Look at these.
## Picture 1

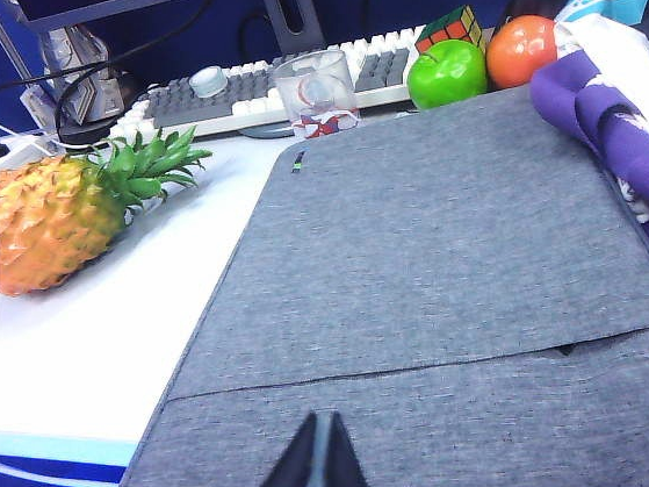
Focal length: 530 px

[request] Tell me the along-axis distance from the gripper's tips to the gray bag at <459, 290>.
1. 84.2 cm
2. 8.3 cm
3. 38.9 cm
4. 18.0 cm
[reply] 4
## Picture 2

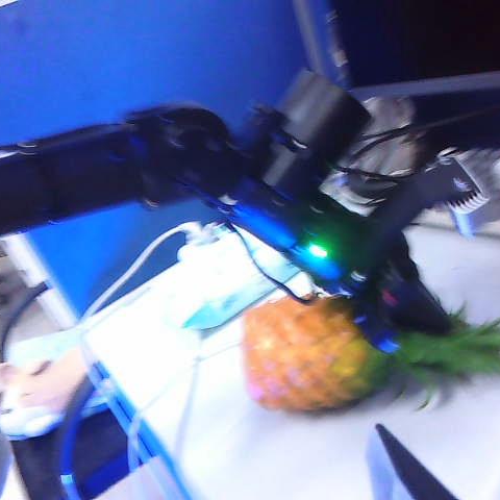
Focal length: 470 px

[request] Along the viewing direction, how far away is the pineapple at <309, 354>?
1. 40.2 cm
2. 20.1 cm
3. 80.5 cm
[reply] 1
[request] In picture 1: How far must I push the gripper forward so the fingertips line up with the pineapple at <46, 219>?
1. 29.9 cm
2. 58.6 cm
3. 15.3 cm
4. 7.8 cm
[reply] 1
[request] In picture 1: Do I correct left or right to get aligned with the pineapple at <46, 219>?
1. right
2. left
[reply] 2
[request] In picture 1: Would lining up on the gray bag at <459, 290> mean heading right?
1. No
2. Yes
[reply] 2
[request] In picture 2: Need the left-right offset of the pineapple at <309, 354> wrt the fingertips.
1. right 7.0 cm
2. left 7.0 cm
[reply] 1
